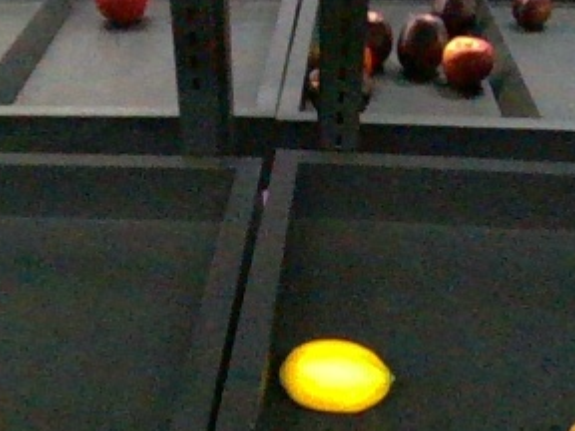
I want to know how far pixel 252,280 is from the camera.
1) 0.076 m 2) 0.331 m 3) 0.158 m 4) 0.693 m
4)
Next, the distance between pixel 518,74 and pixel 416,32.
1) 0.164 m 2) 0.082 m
1)
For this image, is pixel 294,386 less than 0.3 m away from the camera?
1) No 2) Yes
1)
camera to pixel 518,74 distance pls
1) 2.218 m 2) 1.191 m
2)
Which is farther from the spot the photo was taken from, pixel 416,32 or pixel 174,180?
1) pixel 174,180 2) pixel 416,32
2)
